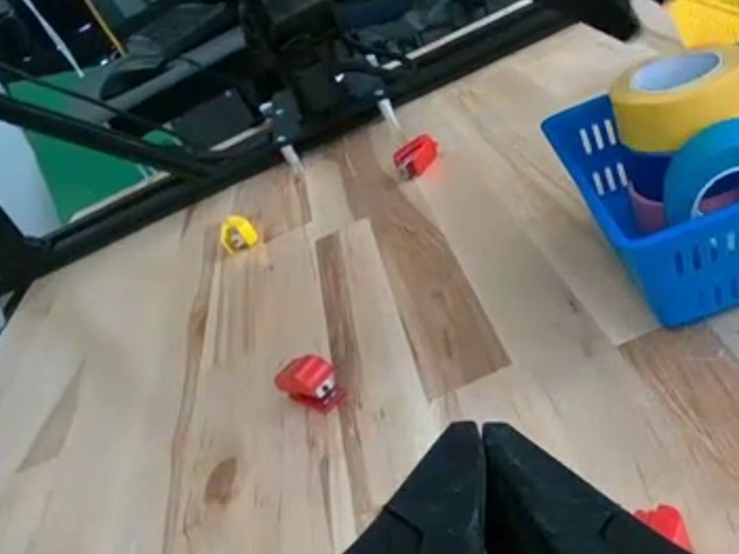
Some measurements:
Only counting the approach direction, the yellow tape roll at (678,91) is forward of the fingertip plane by 219 millimetres.
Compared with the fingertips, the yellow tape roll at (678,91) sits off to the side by 102 millimetres right.
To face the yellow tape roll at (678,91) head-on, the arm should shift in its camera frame up.
